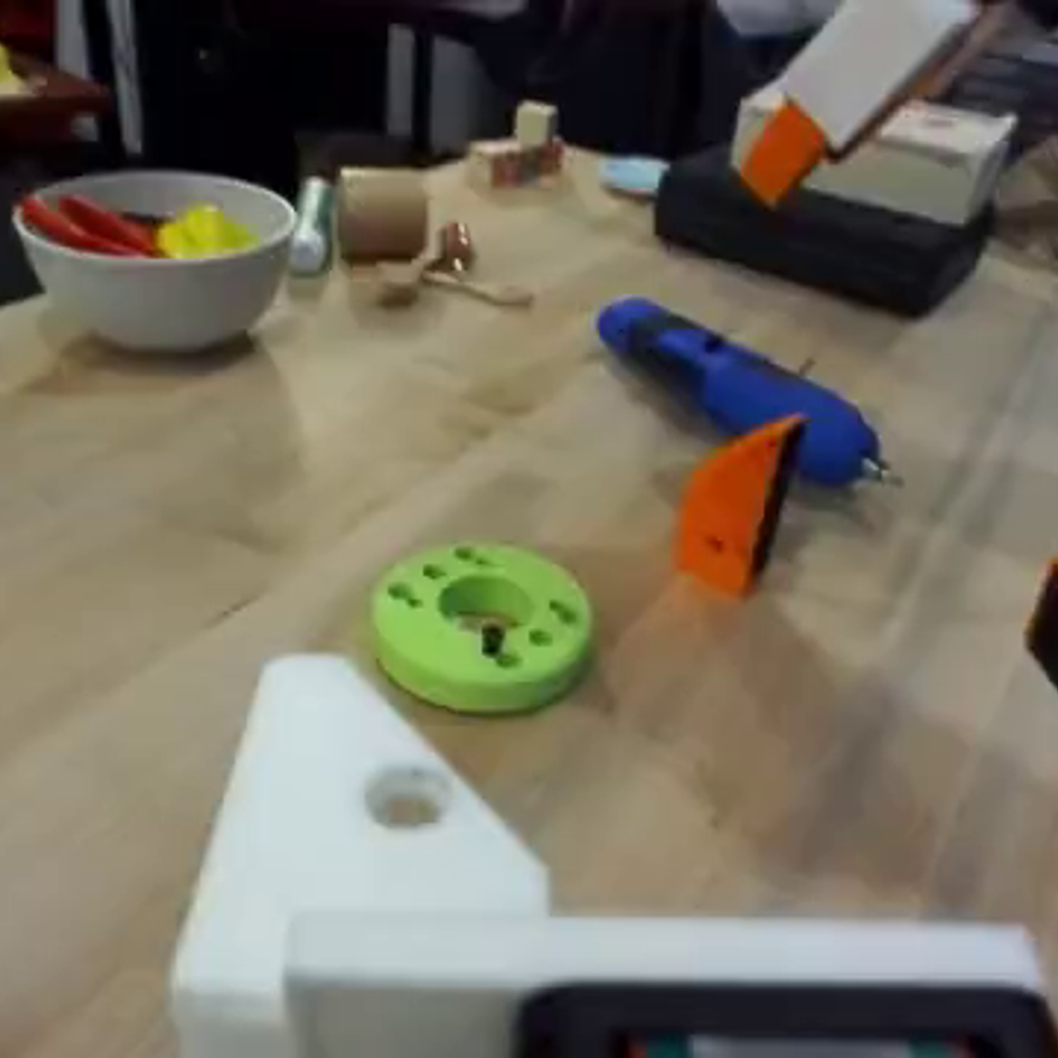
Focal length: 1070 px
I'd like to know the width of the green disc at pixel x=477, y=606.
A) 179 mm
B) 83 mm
B
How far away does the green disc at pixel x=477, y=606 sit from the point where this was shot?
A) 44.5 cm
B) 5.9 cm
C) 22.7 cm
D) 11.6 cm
A
